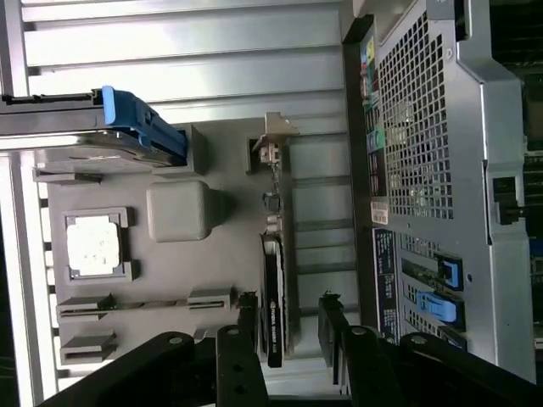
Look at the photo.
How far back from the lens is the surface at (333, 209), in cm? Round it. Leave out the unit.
30
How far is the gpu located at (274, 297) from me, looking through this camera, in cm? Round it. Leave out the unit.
23
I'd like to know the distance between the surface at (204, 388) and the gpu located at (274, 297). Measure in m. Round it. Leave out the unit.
0.13
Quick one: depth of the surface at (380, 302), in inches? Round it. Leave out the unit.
11
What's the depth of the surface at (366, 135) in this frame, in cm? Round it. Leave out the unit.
28
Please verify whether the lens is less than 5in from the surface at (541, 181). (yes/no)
No
